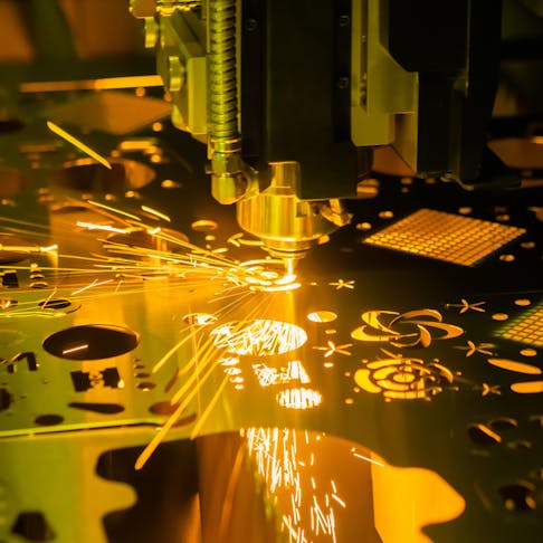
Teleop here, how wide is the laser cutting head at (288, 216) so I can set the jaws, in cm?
approximately 4.8 cm
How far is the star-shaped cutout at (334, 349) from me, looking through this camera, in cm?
approximately 91.4 cm
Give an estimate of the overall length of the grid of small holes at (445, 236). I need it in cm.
approximately 8.7 cm
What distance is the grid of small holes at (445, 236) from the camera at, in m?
approximately 1.049 m
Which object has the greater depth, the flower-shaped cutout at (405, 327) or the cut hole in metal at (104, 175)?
the cut hole in metal
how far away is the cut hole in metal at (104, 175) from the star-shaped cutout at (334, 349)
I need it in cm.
approximately 28.1 cm
